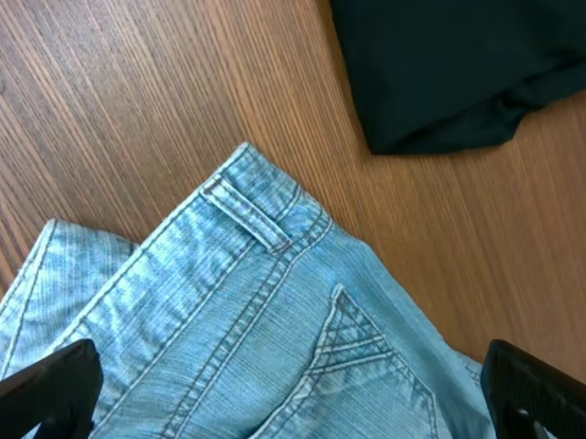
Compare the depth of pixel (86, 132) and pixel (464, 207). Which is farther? pixel (464, 207)
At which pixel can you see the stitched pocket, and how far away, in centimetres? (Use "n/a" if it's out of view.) (358, 388), 23.9 cm
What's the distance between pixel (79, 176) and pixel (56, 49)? 6.1 cm
